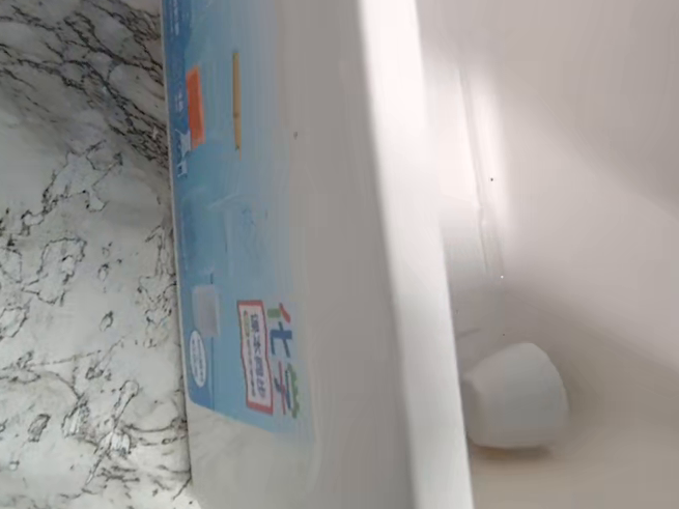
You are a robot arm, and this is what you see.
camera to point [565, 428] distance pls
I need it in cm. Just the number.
33.6
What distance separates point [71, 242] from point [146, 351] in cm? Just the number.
4.9
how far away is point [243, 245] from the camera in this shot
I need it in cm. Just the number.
20.4
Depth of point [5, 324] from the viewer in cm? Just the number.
24.1
